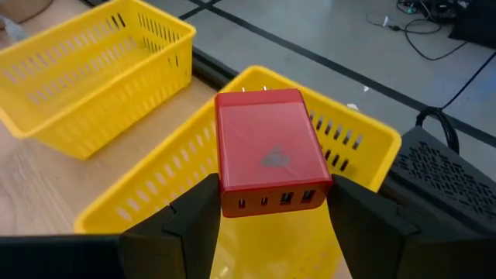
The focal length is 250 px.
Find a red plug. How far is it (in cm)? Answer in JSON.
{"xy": [276, 180], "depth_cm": 9.9}
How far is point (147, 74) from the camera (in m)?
0.203
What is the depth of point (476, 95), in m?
1.389
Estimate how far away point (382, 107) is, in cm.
136.9
